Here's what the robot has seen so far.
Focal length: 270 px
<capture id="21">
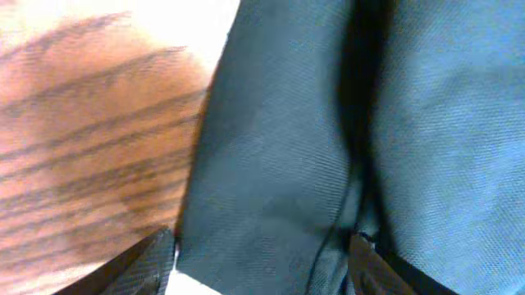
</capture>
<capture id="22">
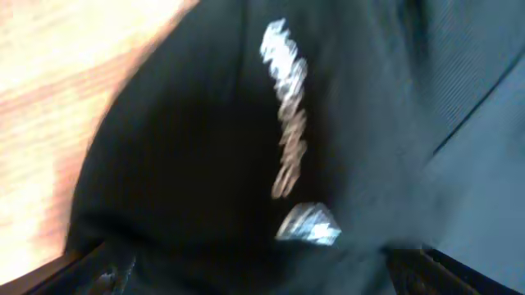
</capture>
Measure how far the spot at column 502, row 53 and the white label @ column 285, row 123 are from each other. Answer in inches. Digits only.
3.2
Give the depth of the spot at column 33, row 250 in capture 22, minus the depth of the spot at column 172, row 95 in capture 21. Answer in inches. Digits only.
0.9
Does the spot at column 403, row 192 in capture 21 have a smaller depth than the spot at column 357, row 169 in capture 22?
yes
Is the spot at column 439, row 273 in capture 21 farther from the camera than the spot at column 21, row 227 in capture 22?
no
